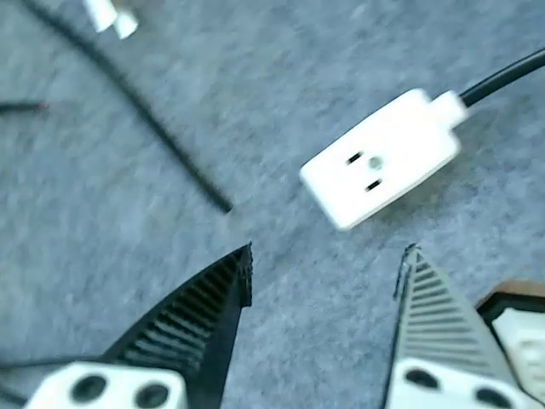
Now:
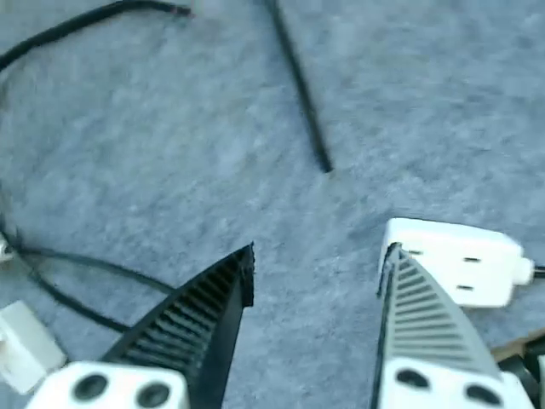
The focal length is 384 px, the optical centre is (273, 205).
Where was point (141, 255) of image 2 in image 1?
[94, 337]
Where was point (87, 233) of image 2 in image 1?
[39, 332]
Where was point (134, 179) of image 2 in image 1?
[59, 270]
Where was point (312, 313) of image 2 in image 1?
[268, 343]
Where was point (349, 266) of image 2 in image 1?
[285, 288]
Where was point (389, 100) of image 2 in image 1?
[258, 126]
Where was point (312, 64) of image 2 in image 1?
[175, 114]
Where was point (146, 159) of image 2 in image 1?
[62, 249]
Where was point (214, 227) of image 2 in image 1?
[148, 292]
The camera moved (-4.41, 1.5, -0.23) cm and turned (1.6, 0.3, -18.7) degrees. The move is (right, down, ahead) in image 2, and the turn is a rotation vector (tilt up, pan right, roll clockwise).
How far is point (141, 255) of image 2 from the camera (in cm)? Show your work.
Match in image 1: (94, 337)
Lens distortion: small
Without the rotation = (94, 337) rotated by (-1.6, -0.3, 18.7) degrees = (55, 284)
Parallax in x = 55 - 141 = -86 px
Pixels from centre = 55 - 273 = -218 px
Depth = (focal length * move right - pixels from centre * move ahead) / parallax = (384 * (-4.41) - (-218) * (-0.23)) / (-86) = (-1693.44 - 50.14) / (-86) = -1743.58 / (-86) = 20.3 cm
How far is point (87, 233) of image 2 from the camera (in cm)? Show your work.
Match in image 1: (39, 332)
Lens distortion: small
Without the rotation = (39, 332) rotated by (-1.6, -0.3, 18.7) degrees = (4, 261)
Parallax in x = 4 - 87 = -83 px
Pixels from centre = 4 - 273 = -269 px
Depth = (focal length * move right - pixels from centre * move ahead) / parallax = (384 * (-4.41) - (-269) * (-0.23)) / (-83) = (-1693.44 - 61.87) / (-83) = -1755.31 / (-83) = 21.1 cm
